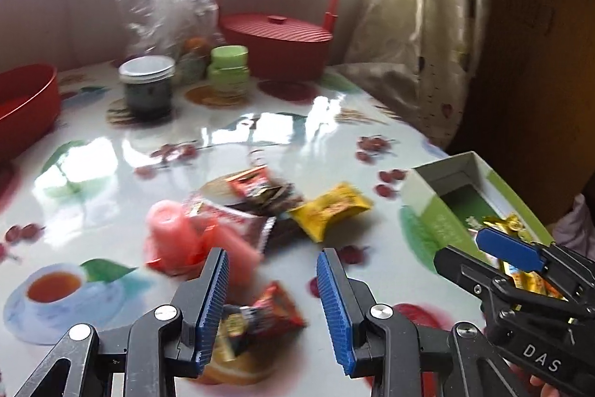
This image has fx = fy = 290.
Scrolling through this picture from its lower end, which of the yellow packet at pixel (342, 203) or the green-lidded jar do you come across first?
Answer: the yellow packet
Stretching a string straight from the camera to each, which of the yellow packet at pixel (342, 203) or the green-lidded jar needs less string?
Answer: the yellow packet
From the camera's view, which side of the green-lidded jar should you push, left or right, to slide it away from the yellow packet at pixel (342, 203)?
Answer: right
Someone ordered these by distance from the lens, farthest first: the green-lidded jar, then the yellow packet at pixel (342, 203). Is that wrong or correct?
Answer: correct
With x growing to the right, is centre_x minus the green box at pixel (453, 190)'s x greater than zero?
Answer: no
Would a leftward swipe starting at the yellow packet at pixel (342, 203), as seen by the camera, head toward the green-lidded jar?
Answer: yes
